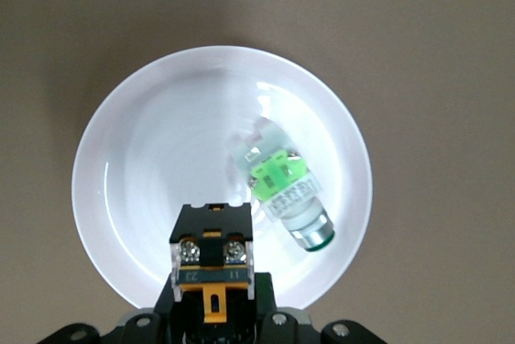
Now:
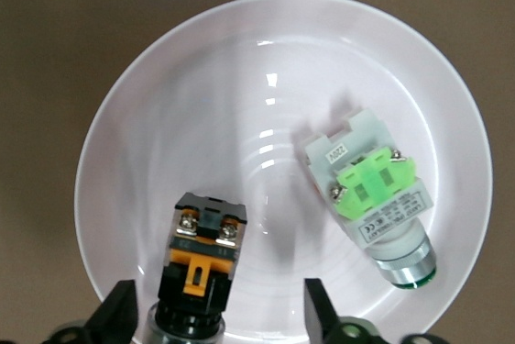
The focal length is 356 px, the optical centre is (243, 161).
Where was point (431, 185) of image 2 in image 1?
[333, 177]
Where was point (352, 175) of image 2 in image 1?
[261, 170]
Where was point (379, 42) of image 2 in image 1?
[282, 76]
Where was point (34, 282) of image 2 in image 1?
[47, 250]
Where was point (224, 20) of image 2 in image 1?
[171, 65]
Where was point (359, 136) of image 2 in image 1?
[268, 142]
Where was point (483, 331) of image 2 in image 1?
[387, 290]
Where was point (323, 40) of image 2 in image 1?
[243, 75]
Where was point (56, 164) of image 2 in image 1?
[61, 165]
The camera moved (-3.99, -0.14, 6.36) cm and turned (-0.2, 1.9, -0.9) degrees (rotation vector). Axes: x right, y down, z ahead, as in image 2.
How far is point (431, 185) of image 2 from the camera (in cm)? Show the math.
Same point in image 1: (333, 177)
Lens distortion: small
Corrected for the turn = (333, 177) rotated by (0.2, -1.9, 0.9) degrees = (320, 177)
Shift in x = 320 - 431 = -111 px
Pixels from centre = 320 - 243 = 77 px
Depth = (focal length × move right - pixels from centre × move ahead) / shift = (356 × (-3.99) - 77 × 6.36) / (-111) = (-1420.44 - 489.72) / (-111) = -1910.16 / (-111) = 17.2 cm
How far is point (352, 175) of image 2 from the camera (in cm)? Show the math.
Same point in image 1: (261, 170)
Lens distortion: small
Corrected for the turn = (261, 170) rotated by (0.2, -1.9, 0.9) degrees = (249, 169)
Shift in x = 249 - 352 = -103 px
Pixels from centre = 249 - 243 = 6 px
Depth = (focal length × move right - pixels from centre × move ahead) / shift = (356 × (-3.99) - 6 × 6.36) / (-103) = (-1420.44 - 38.16) / (-103) = -1458.6 / (-103) = 14.2 cm
